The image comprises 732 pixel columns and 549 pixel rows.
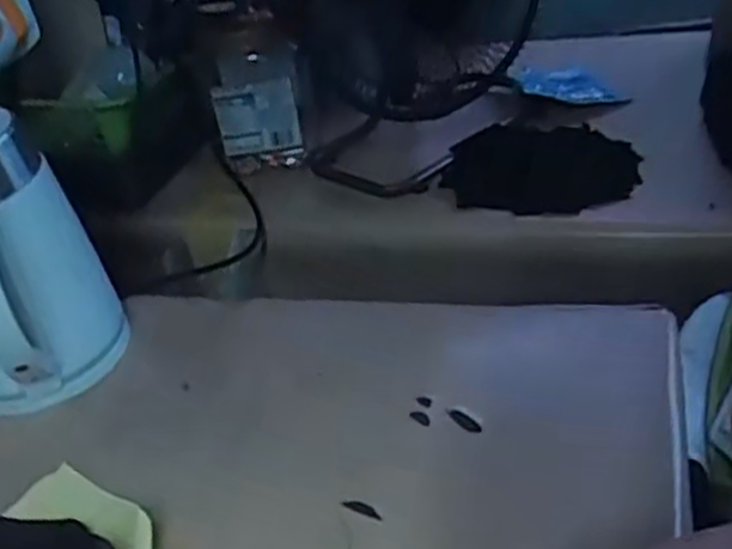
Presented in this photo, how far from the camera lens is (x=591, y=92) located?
1.06 metres

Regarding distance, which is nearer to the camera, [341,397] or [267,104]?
[341,397]

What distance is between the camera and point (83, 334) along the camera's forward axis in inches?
26.42

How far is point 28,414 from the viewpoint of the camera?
65.9cm

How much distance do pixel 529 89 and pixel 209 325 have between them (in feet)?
1.74

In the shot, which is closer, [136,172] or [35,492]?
[35,492]

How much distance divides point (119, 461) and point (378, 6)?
56.6cm

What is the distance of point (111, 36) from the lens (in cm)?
103.2

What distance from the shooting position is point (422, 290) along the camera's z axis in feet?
2.79

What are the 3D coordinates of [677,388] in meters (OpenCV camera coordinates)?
(0.208, 0.076, 0.588)

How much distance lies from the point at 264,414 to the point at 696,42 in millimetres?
1003

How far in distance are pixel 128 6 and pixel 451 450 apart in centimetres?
72.0

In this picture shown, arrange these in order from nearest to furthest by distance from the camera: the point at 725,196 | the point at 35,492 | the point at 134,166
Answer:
1. the point at 35,492
2. the point at 725,196
3. the point at 134,166

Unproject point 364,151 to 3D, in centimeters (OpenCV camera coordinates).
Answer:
(-0.3, -15.2, 105.8)

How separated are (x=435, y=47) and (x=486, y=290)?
336 millimetres

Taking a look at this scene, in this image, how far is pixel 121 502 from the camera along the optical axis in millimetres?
553

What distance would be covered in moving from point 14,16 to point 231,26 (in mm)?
226

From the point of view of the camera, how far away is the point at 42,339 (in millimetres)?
629

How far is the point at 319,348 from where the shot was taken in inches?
26.48

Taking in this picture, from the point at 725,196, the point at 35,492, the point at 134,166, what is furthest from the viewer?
the point at 134,166

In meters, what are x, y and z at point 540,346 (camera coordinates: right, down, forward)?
(0.124, 0.051, 0.620)

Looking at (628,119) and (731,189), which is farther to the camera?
(628,119)

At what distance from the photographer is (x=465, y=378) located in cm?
61.0
